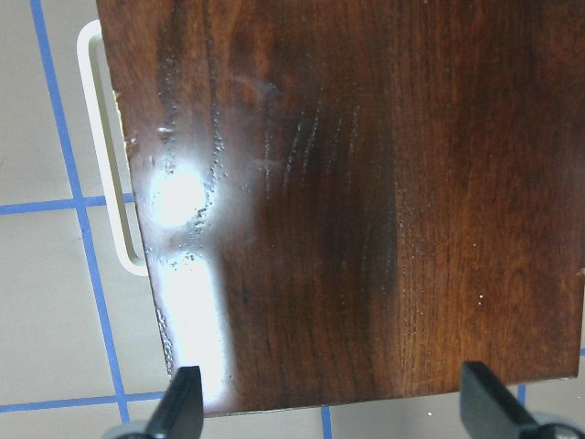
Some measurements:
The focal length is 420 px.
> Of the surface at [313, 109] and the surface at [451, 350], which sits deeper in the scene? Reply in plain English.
Between the surface at [313, 109] and the surface at [451, 350], the more distant from the lens is the surface at [451, 350].
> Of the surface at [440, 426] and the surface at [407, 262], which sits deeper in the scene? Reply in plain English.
Between the surface at [440, 426] and the surface at [407, 262], the more distant from the lens is the surface at [440, 426].
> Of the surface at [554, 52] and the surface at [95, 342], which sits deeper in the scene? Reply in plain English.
Between the surface at [554, 52] and the surface at [95, 342], the more distant from the lens is the surface at [95, 342].
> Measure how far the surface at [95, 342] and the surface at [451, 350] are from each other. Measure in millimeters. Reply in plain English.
From the surface at [95, 342] to the surface at [451, 350] it is 399 mm.
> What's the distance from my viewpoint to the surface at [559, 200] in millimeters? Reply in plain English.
The surface at [559, 200] is at a depth of 245 mm.
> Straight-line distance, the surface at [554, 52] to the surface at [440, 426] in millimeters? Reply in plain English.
The direct distance between the surface at [554, 52] and the surface at [440, 426] works out to 453 mm.
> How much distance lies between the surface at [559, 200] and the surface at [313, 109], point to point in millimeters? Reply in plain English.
The Euclidean distance from the surface at [559, 200] to the surface at [313, 109] measures 152 mm.
